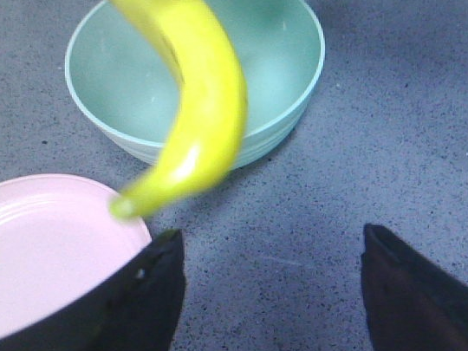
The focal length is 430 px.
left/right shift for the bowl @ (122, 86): 12 centimeters left.
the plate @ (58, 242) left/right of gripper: Left.
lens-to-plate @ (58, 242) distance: 33 centimeters.
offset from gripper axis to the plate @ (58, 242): 16 centimeters left and 11 centimeters down.
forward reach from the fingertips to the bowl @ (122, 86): 28 centimeters.
